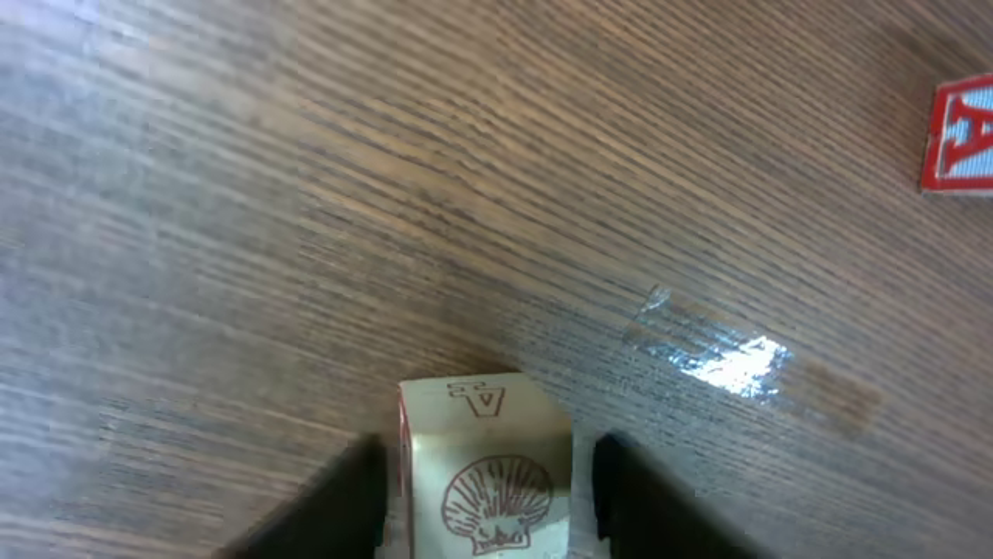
gap fingertips the red-framed cube at pixel column 961, row 132 (meters): 0.151
gap fingertips the small wooden cube at pixel column 483, row 496 (meters): 0.007
